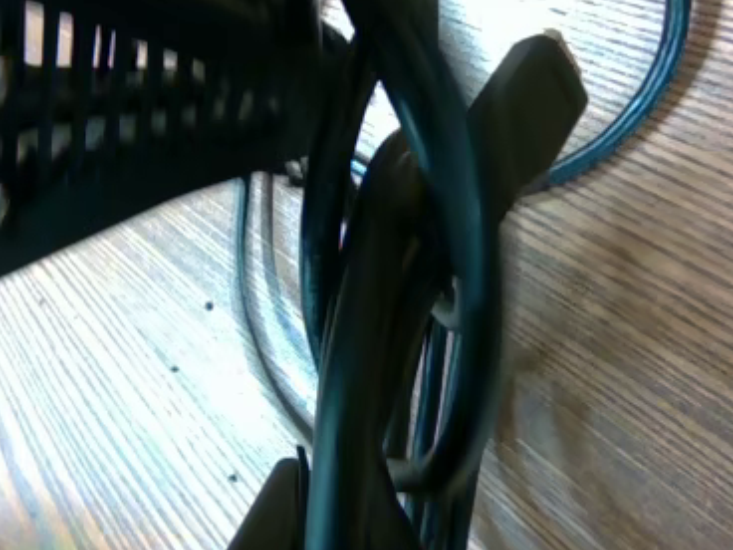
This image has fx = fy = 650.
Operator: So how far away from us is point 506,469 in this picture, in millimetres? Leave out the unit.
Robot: 181
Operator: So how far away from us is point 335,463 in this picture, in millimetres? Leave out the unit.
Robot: 68
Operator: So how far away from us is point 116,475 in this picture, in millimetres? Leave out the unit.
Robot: 291
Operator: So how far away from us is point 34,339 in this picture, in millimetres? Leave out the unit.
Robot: 339
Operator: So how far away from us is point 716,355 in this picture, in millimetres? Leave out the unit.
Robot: 152
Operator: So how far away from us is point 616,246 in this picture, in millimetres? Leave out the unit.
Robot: 165
